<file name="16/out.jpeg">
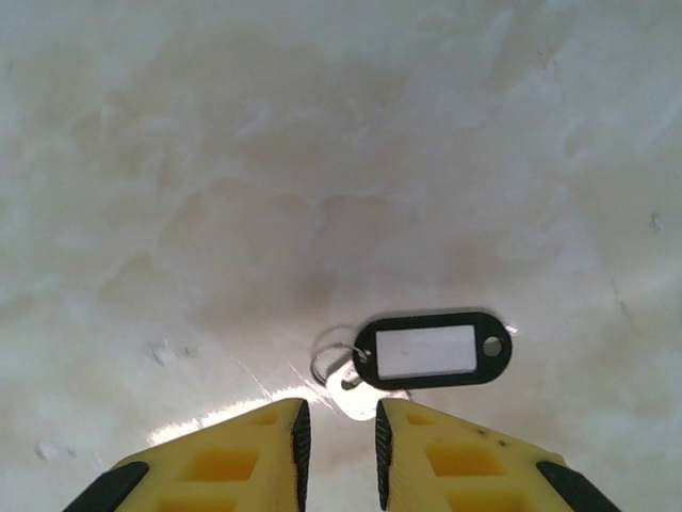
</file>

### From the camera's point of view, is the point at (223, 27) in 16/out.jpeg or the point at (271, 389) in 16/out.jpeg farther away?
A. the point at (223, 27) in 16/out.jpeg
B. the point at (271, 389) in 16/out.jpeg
B. the point at (271, 389) in 16/out.jpeg

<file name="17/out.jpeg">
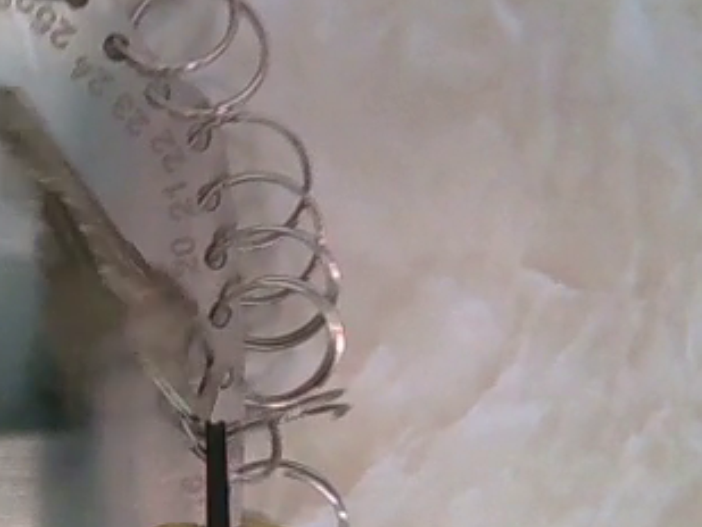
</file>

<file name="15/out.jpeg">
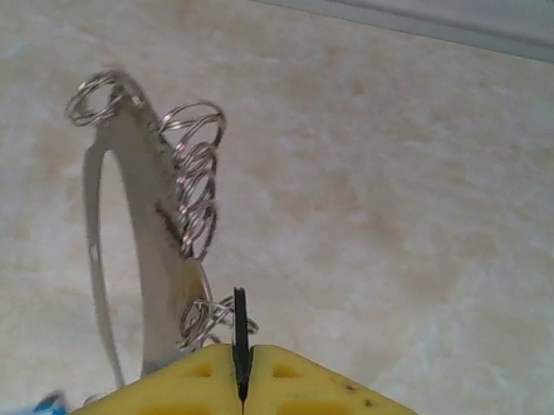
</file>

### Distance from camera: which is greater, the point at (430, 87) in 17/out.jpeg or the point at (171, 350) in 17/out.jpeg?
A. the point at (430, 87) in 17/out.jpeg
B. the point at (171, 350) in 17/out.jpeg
A. the point at (430, 87) in 17/out.jpeg

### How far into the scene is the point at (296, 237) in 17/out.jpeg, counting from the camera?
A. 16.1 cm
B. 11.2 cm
A. 16.1 cm

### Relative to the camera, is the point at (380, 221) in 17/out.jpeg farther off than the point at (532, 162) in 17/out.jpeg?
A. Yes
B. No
B. No

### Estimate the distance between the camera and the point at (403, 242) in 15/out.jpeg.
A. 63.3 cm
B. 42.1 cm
B. 42.1 cm

